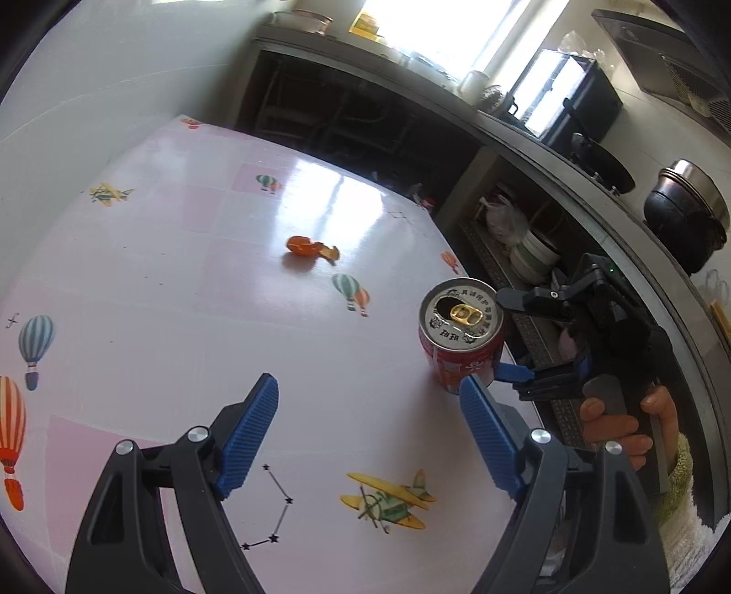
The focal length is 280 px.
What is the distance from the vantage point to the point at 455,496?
0.18 metres

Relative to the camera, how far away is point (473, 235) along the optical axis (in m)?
1.00

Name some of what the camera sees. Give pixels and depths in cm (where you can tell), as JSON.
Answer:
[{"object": "table", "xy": [183, 274], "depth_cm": 20.2}, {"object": "black pot", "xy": [685, 215]}, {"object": "orange peel", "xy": [313, 247], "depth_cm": 28.3}, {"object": "red drink can", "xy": [462, 341]}]

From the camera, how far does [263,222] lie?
0.29 m

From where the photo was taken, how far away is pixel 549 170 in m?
0.59

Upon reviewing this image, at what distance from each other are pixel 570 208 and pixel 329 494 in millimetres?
802

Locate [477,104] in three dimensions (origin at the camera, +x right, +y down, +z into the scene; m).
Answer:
(0.657, -1.189, 1.234)

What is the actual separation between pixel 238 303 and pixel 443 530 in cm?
23.9

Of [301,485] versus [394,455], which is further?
[394,455]

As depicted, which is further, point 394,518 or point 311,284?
point 311,284

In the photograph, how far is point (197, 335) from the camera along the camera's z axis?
17.8 centimetres

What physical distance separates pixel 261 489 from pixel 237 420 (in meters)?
0.10

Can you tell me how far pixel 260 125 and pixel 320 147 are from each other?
37.9 centimetres

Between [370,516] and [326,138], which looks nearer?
[370,516]

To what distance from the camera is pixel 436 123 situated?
3.732 ft

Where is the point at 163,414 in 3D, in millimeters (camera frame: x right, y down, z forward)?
(-124, 66, 132)

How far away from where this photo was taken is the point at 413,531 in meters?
0.15

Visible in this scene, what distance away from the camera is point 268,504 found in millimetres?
127
